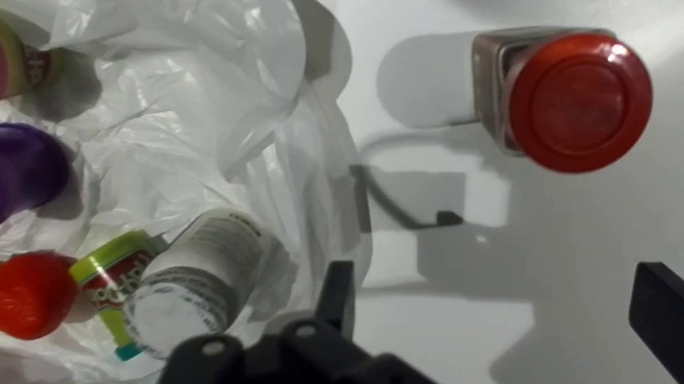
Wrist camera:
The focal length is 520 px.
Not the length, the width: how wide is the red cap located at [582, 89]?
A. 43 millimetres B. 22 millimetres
A
